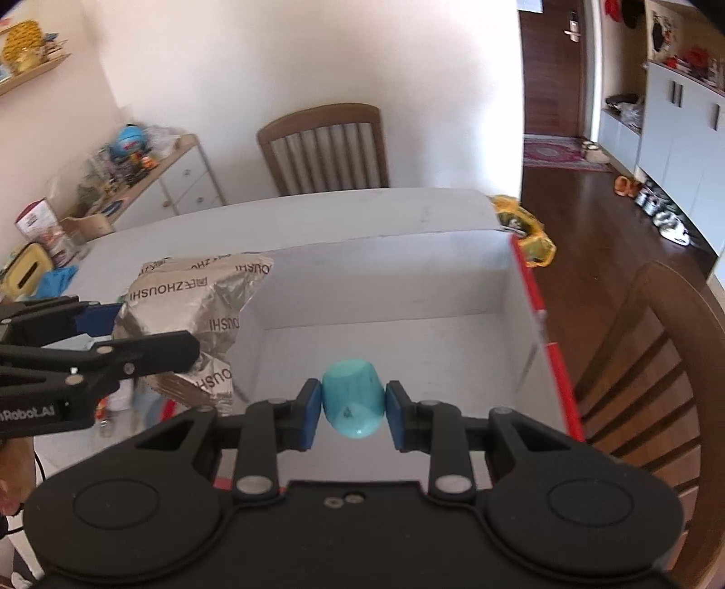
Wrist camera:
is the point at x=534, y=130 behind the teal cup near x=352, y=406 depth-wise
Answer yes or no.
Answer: yes
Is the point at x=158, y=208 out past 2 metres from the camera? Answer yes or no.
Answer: no
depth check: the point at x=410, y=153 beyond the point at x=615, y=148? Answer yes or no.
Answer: no
